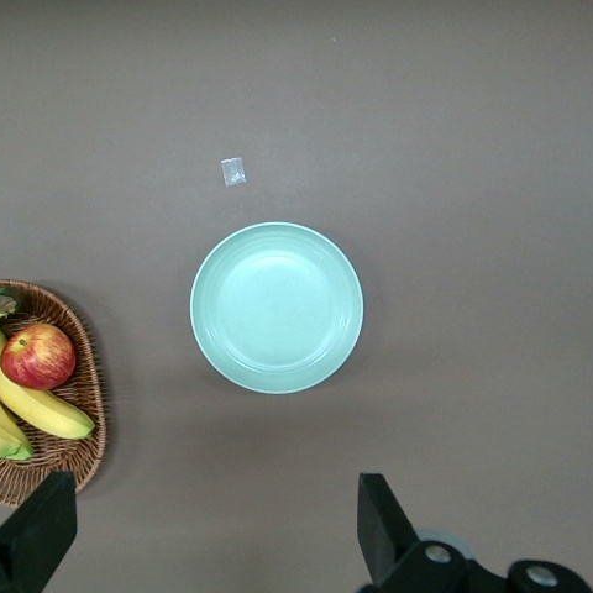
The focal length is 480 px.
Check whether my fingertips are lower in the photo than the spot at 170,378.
yes
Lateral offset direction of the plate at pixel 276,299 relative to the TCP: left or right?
right
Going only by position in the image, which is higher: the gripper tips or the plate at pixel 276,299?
the plate at pixel 276,299
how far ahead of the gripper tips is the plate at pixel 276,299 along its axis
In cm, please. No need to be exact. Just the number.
41
